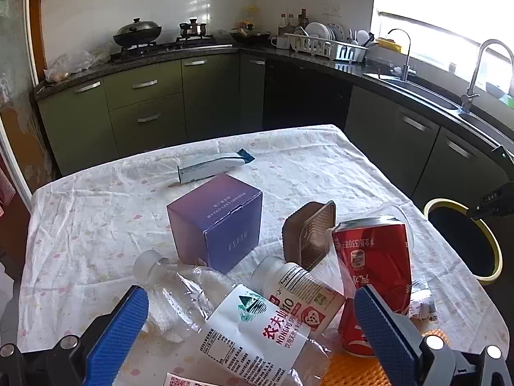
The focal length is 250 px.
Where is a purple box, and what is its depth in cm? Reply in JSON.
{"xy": [217, 219], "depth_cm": 21.0}
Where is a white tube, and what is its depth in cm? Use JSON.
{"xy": [208, 164], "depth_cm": 37.4}
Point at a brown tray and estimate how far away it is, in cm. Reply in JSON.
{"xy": [310, 232], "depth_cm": 23.9}
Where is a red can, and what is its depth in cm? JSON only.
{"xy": [373, 261], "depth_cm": 16.6}
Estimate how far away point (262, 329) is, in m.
0.162
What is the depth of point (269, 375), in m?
0.143
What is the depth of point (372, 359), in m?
0.170
